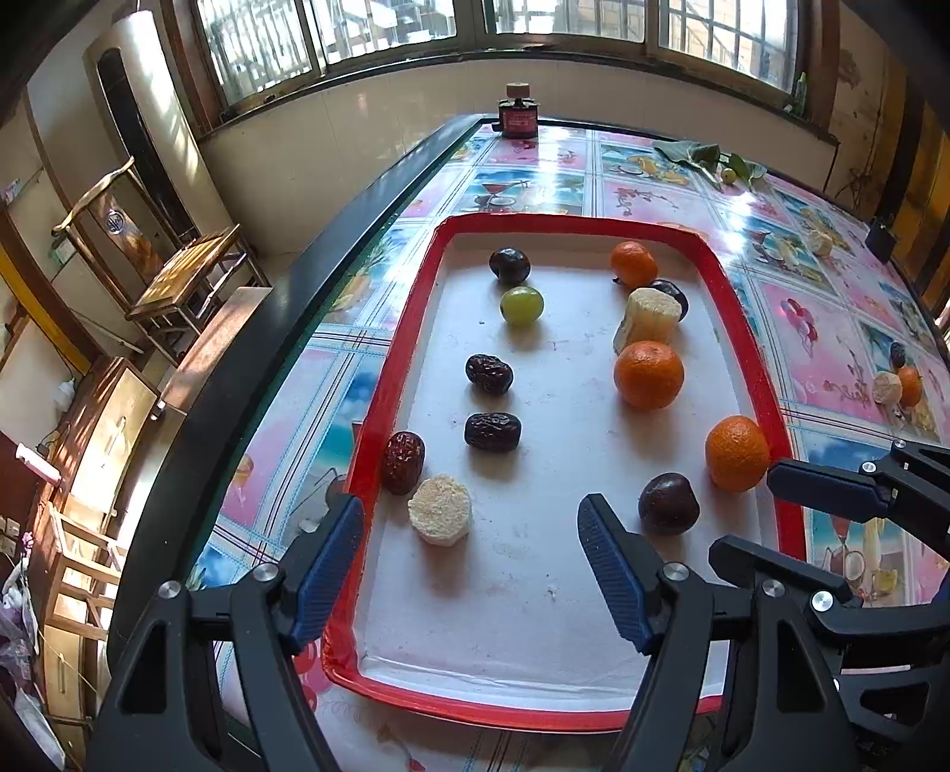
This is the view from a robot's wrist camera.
Were the two exactly the same model, which would appear tinier in this gripper's view, the small red bottle near (516, 111) or the wrinkled red date?

the small red bottle

When painting this scene from back to front, would the wrinkled red date be painted after the small red bottle near (516, 111)?

yes

Scanning the photo from top to bottom, do you reach the small red bottle near (516, 111) before the wrinkled red date?

yes

